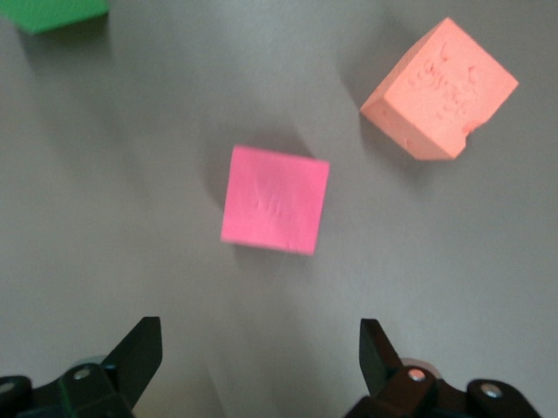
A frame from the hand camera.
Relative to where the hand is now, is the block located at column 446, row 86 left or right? right
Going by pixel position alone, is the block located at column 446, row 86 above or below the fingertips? above
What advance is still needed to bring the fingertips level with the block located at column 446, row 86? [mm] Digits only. 54
